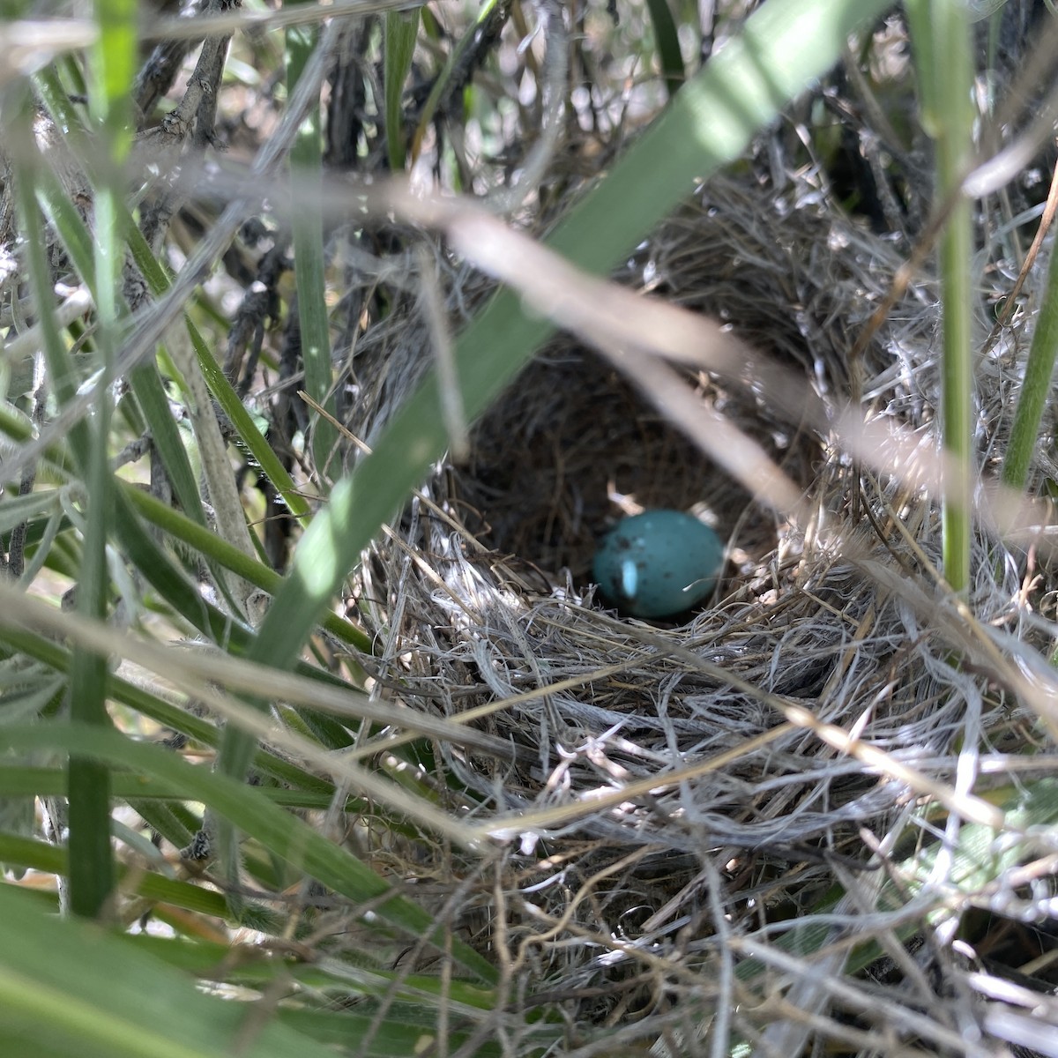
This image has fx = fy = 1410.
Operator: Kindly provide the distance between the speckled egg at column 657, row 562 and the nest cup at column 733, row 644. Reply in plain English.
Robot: A straight line from the speckled egg at column 657, row 562 to the nest cup at column 733, row 644 would be 4.7 centimetres long.
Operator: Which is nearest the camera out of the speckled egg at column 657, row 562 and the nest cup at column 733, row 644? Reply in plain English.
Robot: Looking at the speckled egg at column 657, row 562 and the nest cup at column 733, row 644, the camera sits closer to the nest cup.
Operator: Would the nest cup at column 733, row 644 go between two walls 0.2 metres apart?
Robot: yes
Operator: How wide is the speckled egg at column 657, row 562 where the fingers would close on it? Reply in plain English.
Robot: The width of the speckled egg at column 657, row 562 is 1.8 centimetres.
